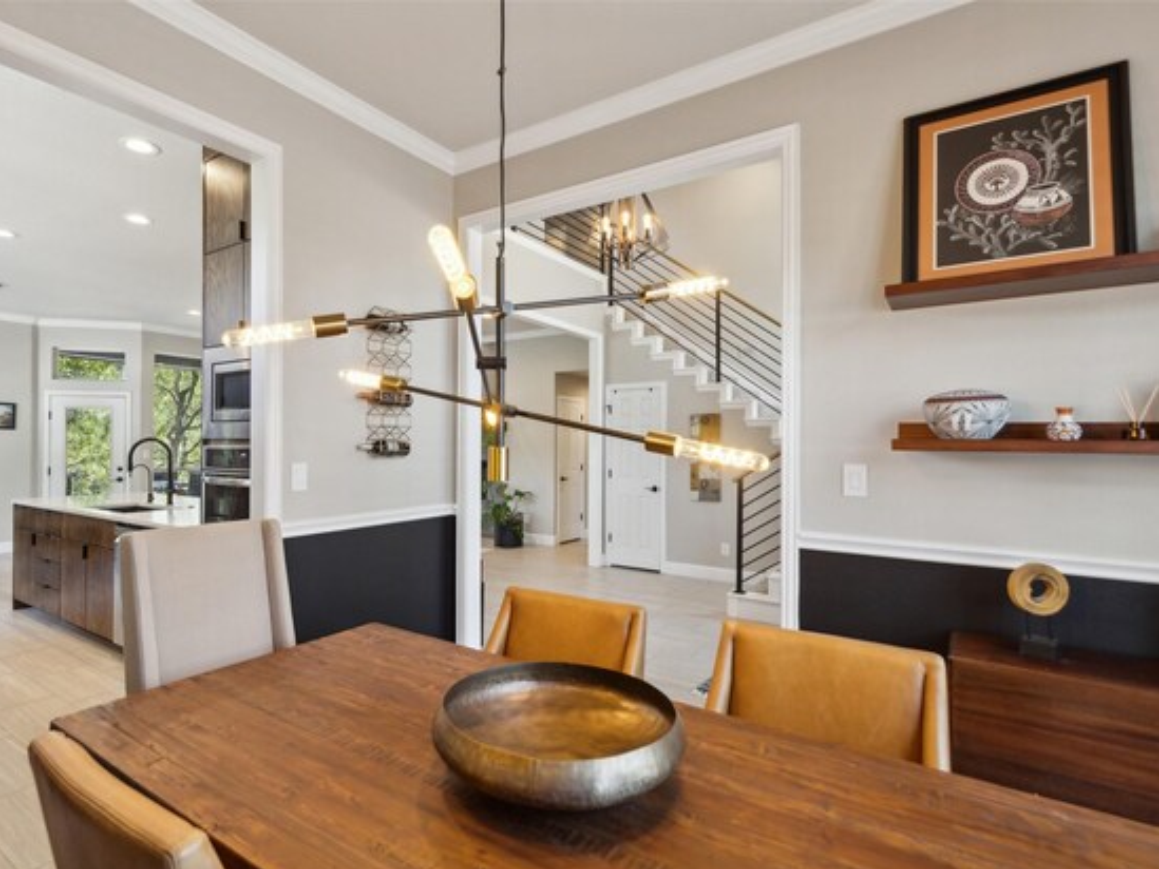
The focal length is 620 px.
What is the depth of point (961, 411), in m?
1.955
